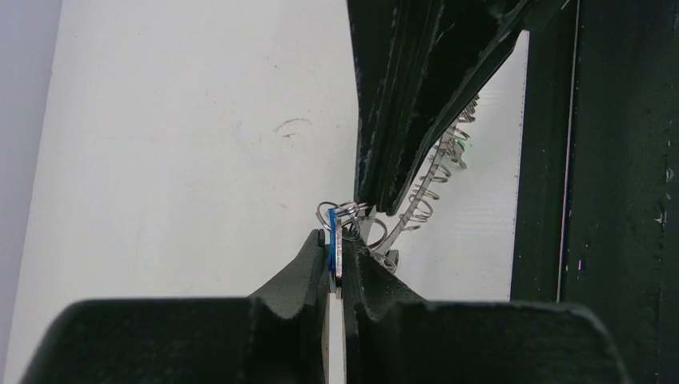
Q: Which is nearer in depth, the spot at (527, 38) or the spot at (89, 94)?
(A) the spot at (89, 94) (B) the spot at (527, 38)
A: (B)
Q: What's the depth to the spot at (127, 29)?
(A) 0.268 metres (B) 0.499 metres
A: (B)
Q: camera to the spot at (270, 91) distance pls
(A) 0.263 metres (B) 0.397 metres
A: (B)
Q: In this picture, how far from the camera is the spot at (399, 38)?
(A) 0.353 metres (B) 0.171 metres (C) 0.082 metres (D) 0.729 metres
A: (C)
Q: Looking at this photo, is the spot at (80, 249) farther from the camera than the spot at (537, 225)?
(A) No (B) Yes
A: (B)
Q: How far is it from the spot at (527, 38) over to the spot at (399, 38)?
(A) 0.283 metres (B) 0.184 metres
A: (A)
